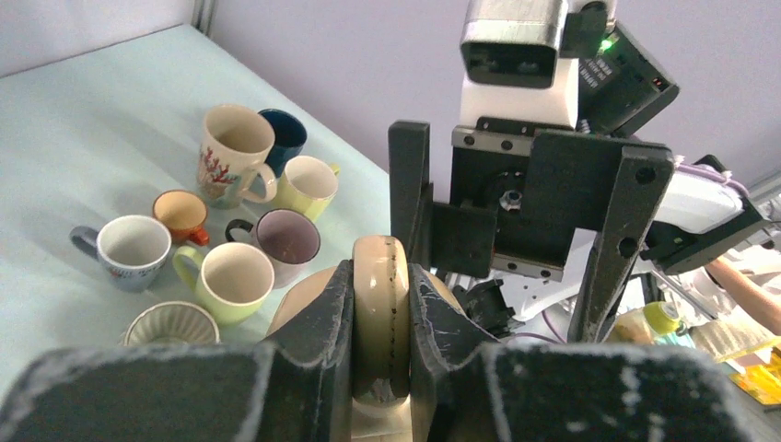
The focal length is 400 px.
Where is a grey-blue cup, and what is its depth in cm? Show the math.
Pixel: (128, 246)
Edges: (101, 266), (150, 217)
Span in the image = sqrt((150 - 101)**2 + (266 - 217)**2) = 69 px
Actual span ~ 7.1 cm
Depth = focal length * actual span / span in the image = 400 * 7.1 / 69 = 41.2 cm
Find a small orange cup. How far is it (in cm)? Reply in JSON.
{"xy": [180, 211], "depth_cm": 52.7}
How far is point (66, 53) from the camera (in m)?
0.62
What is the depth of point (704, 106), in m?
0.64
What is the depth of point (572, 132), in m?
0.19
